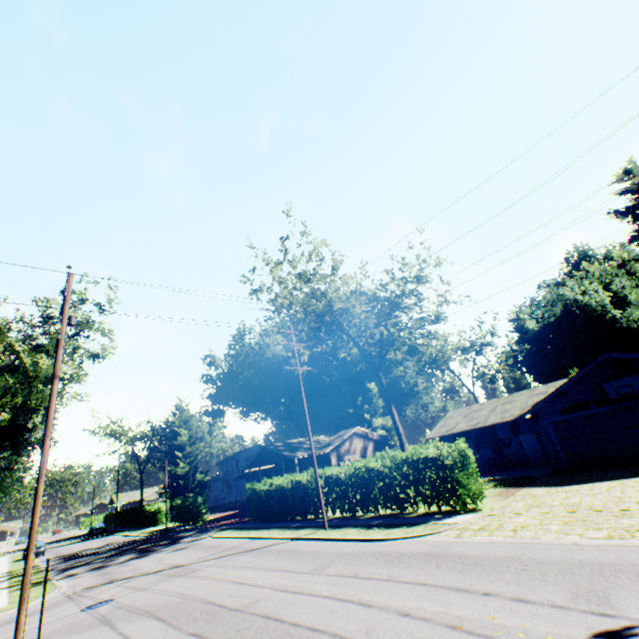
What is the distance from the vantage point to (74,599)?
14102 mm

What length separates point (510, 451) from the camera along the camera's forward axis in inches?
1022

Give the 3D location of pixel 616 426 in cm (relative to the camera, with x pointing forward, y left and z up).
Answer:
(1791, -1665, -602)

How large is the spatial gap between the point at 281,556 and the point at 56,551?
4422 cm

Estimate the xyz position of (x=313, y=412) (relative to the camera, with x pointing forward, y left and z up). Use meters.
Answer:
(68.75, 1.40, -20.09)

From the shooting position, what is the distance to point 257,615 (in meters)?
8.36

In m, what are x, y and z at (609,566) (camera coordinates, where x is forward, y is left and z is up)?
(6.94, -6.30, -5.37)

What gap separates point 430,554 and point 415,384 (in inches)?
2346

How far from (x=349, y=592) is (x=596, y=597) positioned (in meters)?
5.48

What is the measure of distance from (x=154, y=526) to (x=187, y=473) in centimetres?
775

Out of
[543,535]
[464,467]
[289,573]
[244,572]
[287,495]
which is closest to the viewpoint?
[543,535]

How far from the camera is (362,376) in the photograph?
6362cm

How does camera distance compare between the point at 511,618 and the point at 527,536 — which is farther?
the point at 527,536

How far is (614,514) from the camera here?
32.8 ft

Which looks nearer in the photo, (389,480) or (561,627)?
(561,627)

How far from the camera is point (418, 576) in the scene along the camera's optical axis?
8570 mm

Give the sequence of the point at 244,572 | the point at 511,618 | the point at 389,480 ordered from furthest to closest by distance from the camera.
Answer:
1. the point at 389,480
2. the point at 244,572
3. the point at 511,618

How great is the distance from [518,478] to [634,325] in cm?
3448

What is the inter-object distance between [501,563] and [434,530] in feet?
14.4

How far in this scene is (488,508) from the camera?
14.3 meters

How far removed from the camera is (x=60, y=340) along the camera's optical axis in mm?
11773

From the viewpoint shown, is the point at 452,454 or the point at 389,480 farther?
the point at 389,480

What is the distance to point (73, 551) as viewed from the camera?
3500 centimetres
